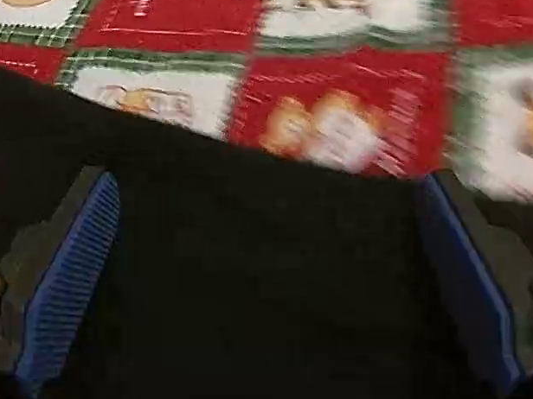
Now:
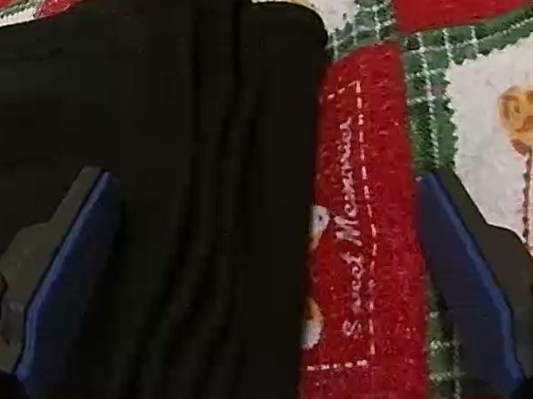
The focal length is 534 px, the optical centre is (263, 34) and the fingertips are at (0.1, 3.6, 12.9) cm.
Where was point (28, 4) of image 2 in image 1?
[220, 66]
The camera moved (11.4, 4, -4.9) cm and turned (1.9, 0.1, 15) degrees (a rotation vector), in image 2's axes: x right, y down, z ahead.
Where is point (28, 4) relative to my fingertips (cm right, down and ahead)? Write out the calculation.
Match in image 1: (220, 66)
Lens distortion: too large to triangulate
Estimated depth: about 27.0 cm
Right of the camera: about -12.8 cm
Down from the camera: about -1.6 cm
Offset = (right, down, depth) - fingertips = (-12.8, -1.6, 27.0) - (0.1, 3.6, 12.9) = (-12.9, -5.2, 14.1) cm
Would the fingertips close on that exact spot? no
